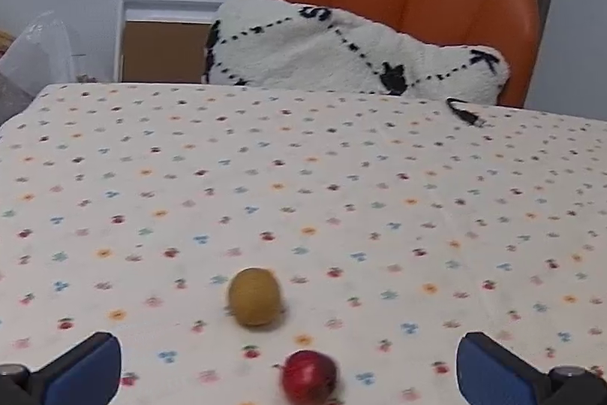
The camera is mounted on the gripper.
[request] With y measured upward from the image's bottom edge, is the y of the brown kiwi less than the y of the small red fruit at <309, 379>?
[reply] No
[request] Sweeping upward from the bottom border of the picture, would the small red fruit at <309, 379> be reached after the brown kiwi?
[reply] No
